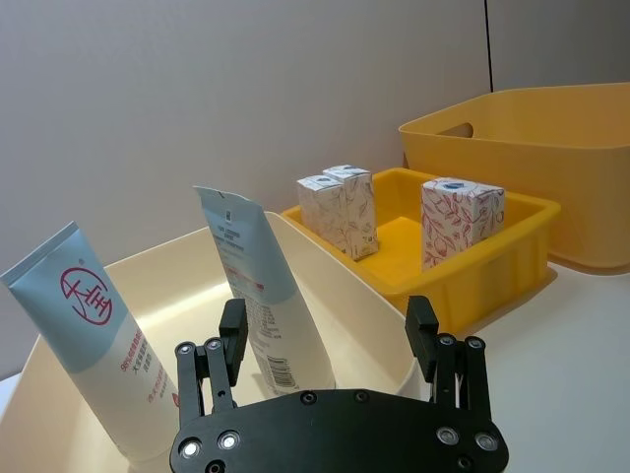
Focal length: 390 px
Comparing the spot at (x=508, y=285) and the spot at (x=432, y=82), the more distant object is the spot at (x=432, y=82).
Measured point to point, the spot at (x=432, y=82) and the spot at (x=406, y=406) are 50.8 cm apart.
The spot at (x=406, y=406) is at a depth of 12.0 cm.
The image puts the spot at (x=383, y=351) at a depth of 27.2 cm.
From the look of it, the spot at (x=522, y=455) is 22.1 cm from the camera.
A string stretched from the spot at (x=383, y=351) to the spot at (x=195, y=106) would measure 32.5 cm.
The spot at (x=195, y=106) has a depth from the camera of 42.5 cm.
